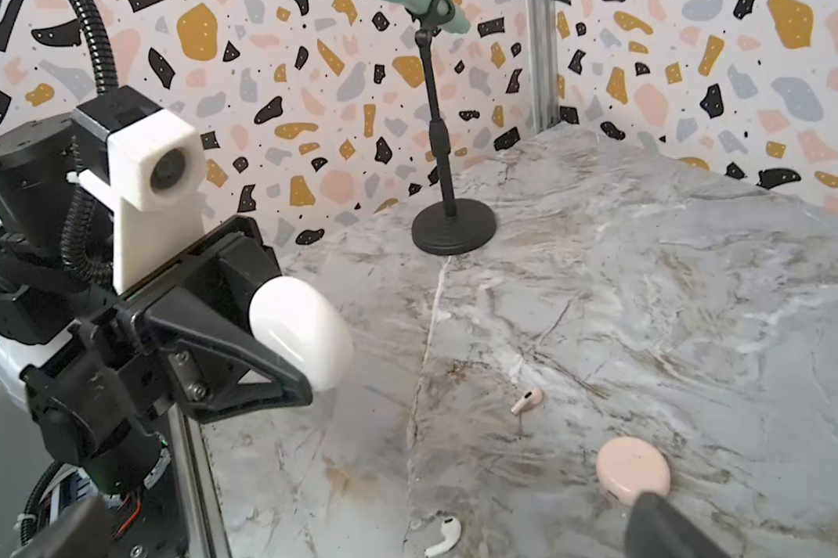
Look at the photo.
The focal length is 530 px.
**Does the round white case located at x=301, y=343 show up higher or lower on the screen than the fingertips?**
Higher.

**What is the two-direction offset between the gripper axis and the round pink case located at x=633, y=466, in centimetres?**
19.8 centimeters to the right / 23.8 centimeters down.

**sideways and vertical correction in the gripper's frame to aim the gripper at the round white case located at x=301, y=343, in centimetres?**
2.5 centimeters to the left / 4.8 centimeters down.

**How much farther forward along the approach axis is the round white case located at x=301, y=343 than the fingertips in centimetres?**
Approx. 10.6 centimeters.

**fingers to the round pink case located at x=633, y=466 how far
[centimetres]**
Approx. 37.2 centimeters.

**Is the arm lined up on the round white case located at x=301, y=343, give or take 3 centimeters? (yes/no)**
No.

